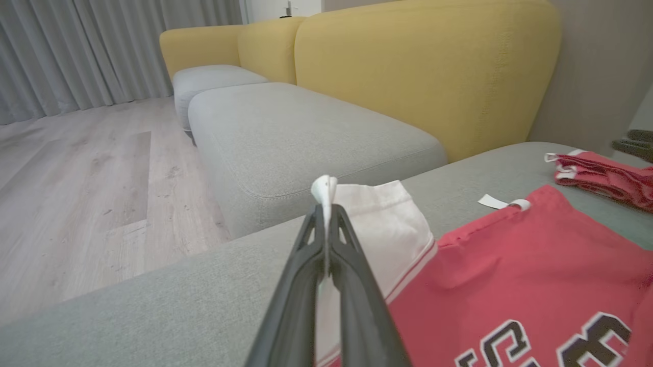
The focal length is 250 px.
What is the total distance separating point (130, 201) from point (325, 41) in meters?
1.10

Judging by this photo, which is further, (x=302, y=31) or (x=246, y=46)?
(x=246, y=46)

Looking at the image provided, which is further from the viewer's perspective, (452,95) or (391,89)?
(391,89)

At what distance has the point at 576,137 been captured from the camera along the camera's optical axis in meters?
0.68

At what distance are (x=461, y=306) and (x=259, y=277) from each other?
0.19m

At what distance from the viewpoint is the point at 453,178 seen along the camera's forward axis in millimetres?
413

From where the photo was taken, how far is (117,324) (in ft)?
0.72

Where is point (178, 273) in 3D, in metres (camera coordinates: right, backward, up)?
(-0.166, -0.277, -0.090)

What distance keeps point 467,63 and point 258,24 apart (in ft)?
5.75

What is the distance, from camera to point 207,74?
1.73m

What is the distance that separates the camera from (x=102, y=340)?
0.21 metres

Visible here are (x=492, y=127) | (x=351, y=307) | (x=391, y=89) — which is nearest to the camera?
(x=351, y=307)

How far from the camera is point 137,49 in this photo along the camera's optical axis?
8.403 feet

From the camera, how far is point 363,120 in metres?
0.71

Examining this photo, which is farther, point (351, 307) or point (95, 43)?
point (95, 43)

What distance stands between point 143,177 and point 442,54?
138.3 centimetres

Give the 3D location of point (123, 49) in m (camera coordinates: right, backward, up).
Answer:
(-2.118, -2.502, 1.524)

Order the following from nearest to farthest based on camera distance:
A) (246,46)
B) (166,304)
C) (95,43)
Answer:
(166,304), (246,46), (95,43)

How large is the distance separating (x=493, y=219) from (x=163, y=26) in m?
3.54

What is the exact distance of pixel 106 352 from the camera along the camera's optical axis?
0.20 m

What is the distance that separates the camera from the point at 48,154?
151.6 centimetres

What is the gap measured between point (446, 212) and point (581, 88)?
2.278 ft

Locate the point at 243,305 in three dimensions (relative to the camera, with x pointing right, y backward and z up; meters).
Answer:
(-0.076, -0.228, -0.102)
